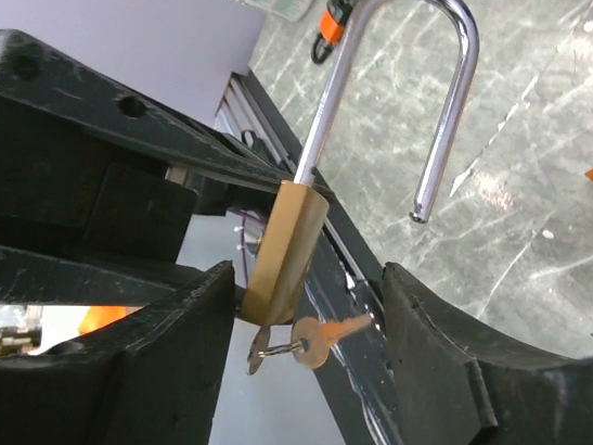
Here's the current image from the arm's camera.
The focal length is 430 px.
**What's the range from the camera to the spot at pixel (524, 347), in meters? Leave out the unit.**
0.072

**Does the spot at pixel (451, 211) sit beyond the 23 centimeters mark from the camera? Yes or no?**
yes

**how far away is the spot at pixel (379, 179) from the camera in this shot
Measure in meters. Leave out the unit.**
0.433

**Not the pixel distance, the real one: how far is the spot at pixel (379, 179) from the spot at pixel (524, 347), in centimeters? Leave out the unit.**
36.9

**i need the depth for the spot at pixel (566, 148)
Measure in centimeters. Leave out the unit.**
27.6

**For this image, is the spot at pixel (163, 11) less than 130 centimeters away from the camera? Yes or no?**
yes

